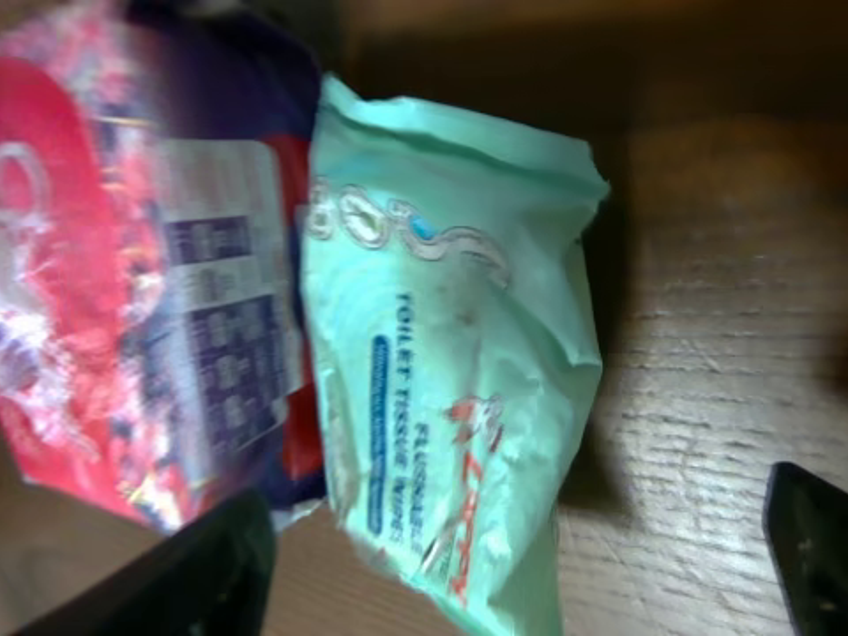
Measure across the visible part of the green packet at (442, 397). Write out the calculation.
True span ≈ 10.4 cm
Endpoints: (425, 593), (469, 112)
Span in pixels = sqrt((469 - 425)^2 + (593 - 112)^2) = 483 px
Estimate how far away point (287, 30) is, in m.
0.153
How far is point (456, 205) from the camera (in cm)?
10.6
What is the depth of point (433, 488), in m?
0.123
